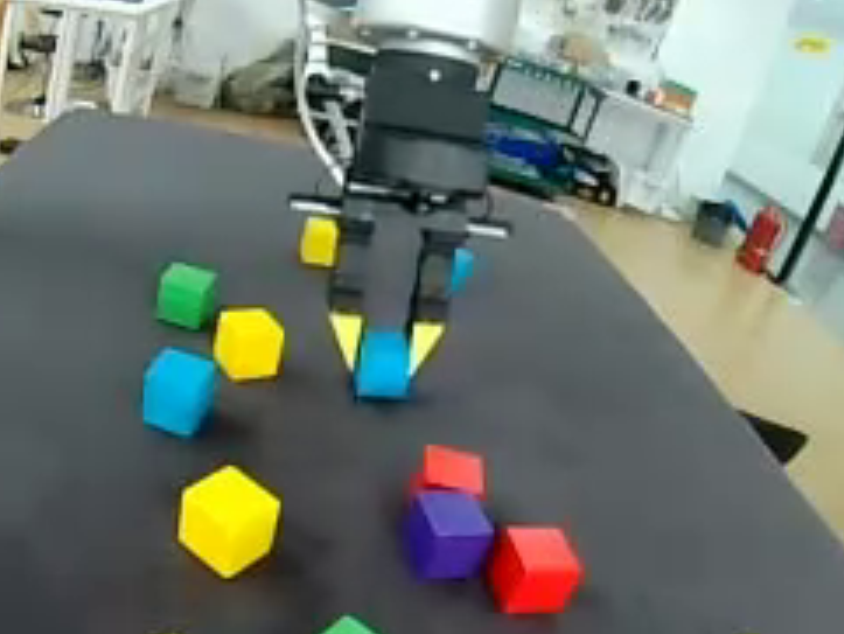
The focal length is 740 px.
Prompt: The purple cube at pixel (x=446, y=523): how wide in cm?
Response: 4 centimetres

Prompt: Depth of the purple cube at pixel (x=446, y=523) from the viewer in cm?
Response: 33 centimetres

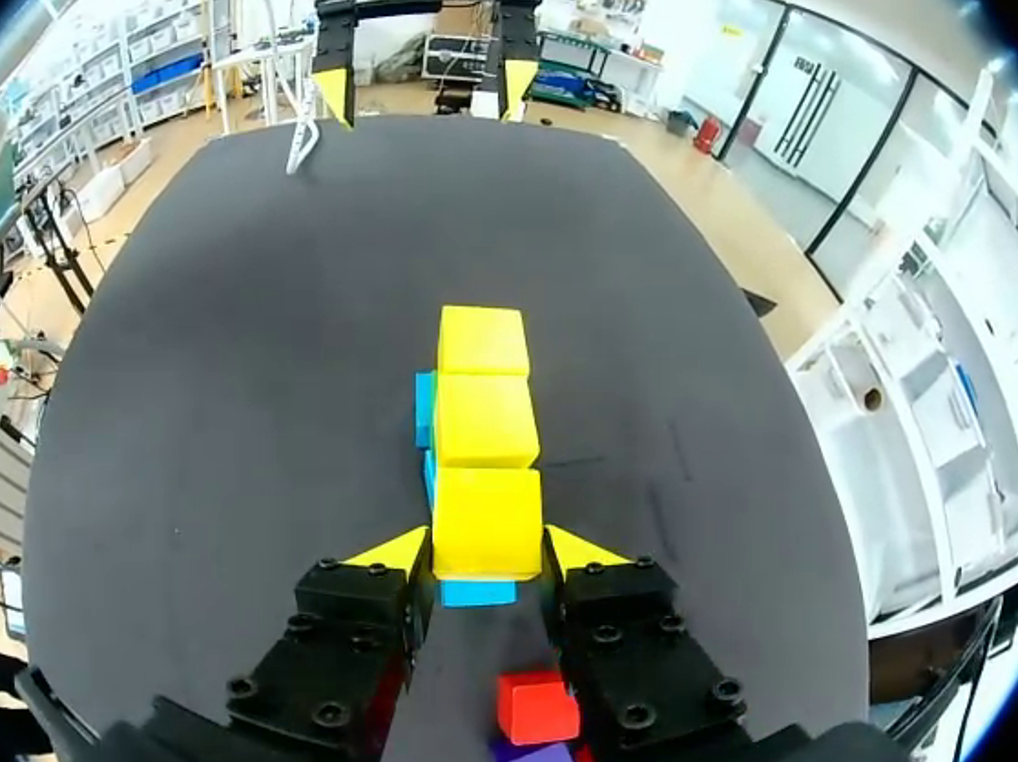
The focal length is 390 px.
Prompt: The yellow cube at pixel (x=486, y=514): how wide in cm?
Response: 3 centimetres

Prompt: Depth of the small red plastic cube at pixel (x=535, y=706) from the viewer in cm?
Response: 12 centimetres

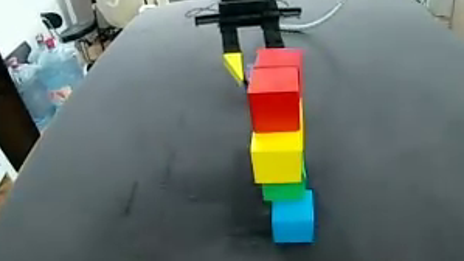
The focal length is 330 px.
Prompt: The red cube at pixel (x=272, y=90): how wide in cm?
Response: 3 centimetres

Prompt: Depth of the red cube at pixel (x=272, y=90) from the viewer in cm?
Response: 19 centimetres

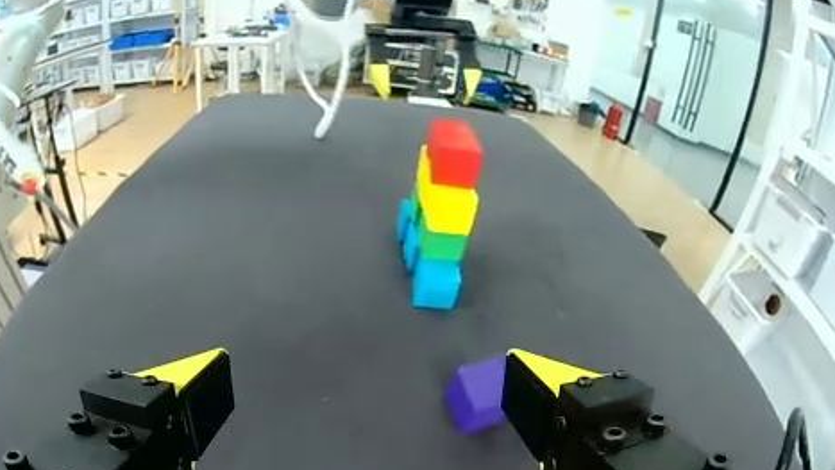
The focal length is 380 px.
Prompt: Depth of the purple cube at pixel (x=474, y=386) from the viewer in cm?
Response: 19 centimetres

